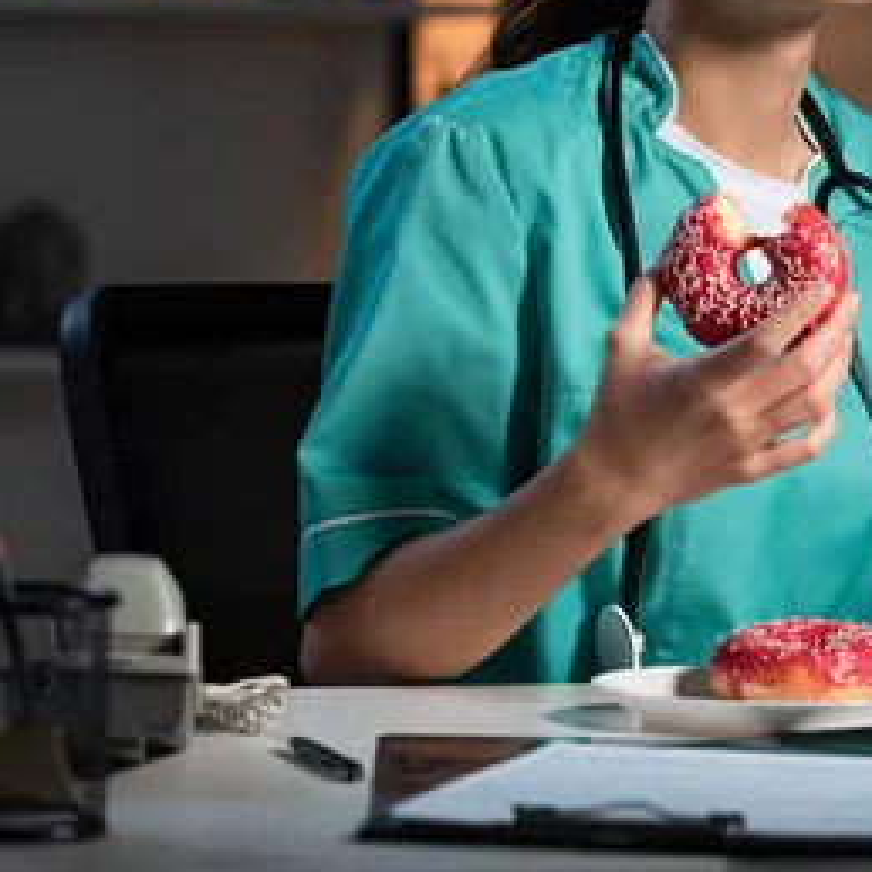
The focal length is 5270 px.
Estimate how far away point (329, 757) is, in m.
2.377
